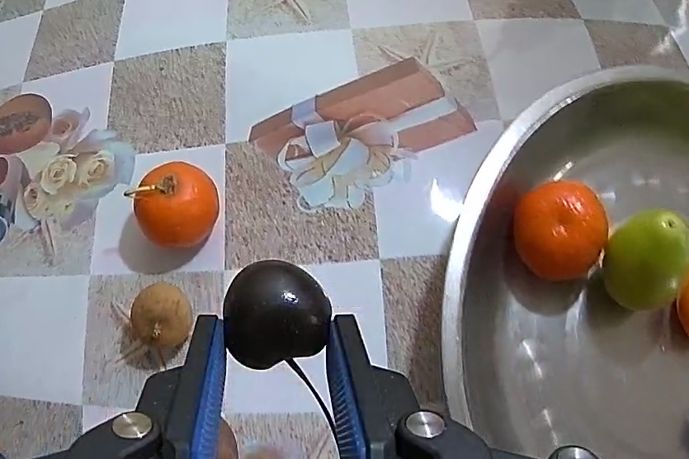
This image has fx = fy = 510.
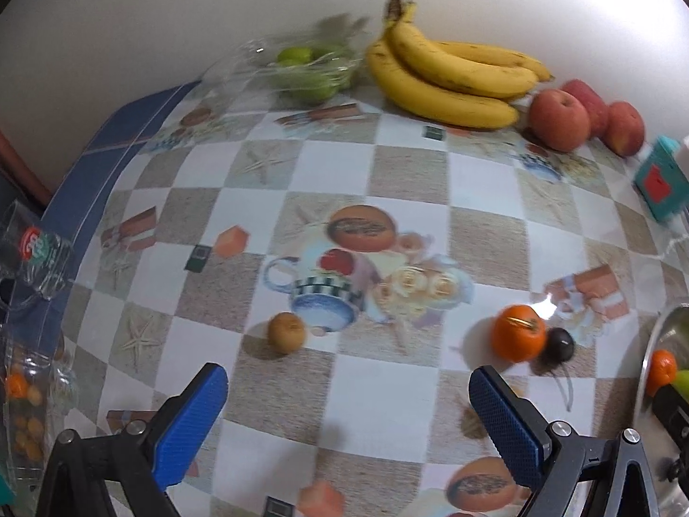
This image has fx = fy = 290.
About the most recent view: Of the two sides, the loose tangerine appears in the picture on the right.
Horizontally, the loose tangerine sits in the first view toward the left.
